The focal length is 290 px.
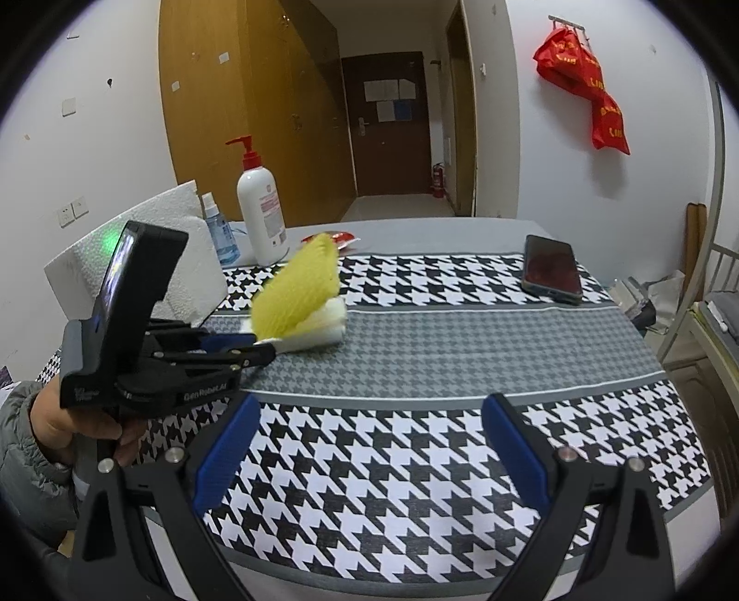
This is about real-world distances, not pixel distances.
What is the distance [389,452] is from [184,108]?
1806mm

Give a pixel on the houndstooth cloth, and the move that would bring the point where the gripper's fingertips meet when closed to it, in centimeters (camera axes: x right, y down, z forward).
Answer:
(416, 439), offset (2.8, 4.3, 3.7)

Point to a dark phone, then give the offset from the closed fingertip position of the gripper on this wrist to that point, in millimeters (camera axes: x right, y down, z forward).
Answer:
(552, 268), offset (224, -93, 165)

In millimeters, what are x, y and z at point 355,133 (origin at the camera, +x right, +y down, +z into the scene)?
(-191, -2343, 3132)

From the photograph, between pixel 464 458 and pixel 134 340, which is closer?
pixel 134 340

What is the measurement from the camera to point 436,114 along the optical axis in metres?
2.836

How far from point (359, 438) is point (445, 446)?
0.055 m

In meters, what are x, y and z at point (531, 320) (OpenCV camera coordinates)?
(0.157, 0.005, 0.244)

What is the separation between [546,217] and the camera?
1.086 meters

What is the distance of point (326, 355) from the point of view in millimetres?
238

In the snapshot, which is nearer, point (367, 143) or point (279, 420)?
point (279, 420)

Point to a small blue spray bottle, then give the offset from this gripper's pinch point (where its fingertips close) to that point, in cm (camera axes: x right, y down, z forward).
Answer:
[217,231], offset (-25.4, -17.4, 27.9)

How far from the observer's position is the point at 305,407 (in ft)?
0.641

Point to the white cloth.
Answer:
[324,331]

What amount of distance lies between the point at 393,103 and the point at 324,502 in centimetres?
386.5

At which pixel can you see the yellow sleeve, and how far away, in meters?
(300, 287), 0.213 meters

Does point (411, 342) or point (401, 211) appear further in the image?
point (401, 211)

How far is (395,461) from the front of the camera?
15.6 cm

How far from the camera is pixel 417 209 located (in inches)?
117.08

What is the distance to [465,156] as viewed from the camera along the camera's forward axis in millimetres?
2236

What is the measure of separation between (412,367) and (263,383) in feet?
0.399

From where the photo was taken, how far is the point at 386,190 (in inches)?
140.43
